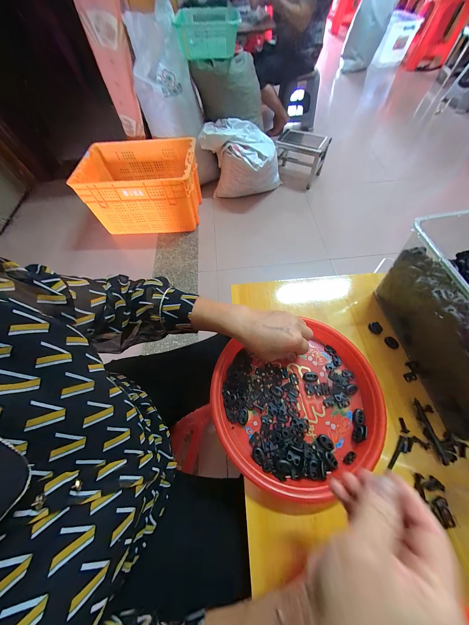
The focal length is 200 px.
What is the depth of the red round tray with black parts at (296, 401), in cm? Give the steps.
Edges: (306, 319), (306, 504)
Real size ≈ 27.3 cm
Size in the image = 504 - 319 = 185 px
Distance from the camera = focal length * real size / size in the image = 200 * 27.3 / 185 = 29.5 cm
